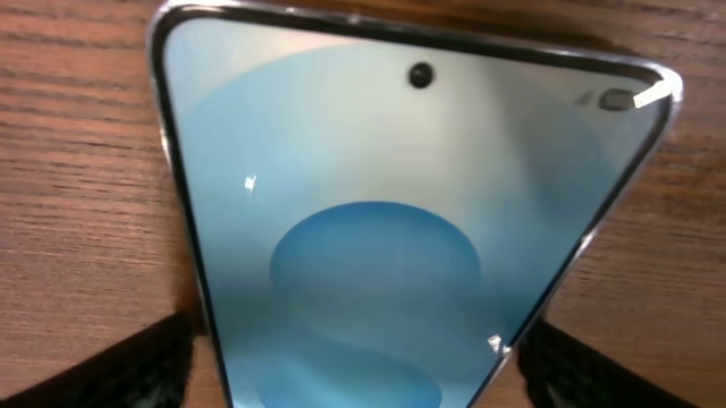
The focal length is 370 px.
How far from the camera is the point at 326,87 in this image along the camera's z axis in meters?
0.053

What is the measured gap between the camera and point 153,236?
75 millimetres

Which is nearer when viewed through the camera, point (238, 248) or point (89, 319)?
point (238, 248)

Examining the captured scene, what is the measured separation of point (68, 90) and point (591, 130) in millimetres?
81

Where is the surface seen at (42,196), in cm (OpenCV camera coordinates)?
(-6.1, -0.2, 6.9)

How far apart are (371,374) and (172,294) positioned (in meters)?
0.053

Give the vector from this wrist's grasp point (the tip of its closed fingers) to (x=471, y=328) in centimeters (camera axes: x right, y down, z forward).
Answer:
(2.5, -0.6, -1.2)

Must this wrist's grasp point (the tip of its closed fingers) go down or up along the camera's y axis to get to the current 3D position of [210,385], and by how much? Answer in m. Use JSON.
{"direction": "down", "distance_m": 0.024}

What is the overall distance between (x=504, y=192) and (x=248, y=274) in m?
0.051

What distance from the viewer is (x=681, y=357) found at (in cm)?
10.3

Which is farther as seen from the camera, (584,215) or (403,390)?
(403,390)

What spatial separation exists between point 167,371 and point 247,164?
0.182 feet

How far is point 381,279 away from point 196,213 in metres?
0.037

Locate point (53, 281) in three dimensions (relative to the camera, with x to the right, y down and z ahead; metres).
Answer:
(-0.072, 0.018, 0.085)

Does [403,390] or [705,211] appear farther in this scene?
[403,390]

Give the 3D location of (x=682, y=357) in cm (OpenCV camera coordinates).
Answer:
(9.0, 4.3, 10.3)

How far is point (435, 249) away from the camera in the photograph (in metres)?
0.070

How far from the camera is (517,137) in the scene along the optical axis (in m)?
0.057

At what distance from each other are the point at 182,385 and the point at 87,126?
6.5cm

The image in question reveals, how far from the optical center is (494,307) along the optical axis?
8.0cm

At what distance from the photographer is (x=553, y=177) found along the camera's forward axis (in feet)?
0.202

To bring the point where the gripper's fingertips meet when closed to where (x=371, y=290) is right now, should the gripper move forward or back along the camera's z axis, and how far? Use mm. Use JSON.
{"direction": "back", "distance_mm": 20}

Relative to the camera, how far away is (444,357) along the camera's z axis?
0.294 ft

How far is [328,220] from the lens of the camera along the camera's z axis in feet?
0.216

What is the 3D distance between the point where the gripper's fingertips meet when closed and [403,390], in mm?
19
